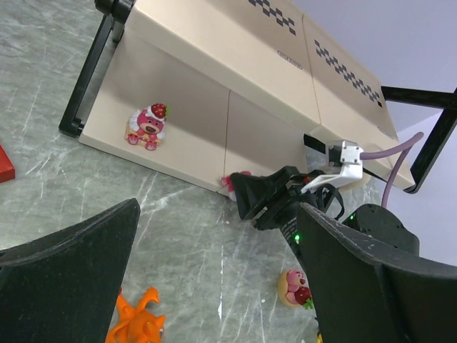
What's the distance to the orange toy at <138, 326> from the camera position?
About 29.9 cm.
Tell me whether the orange toy at <138, 326> is left or right of the end effector.
Left, as far as I can tell.
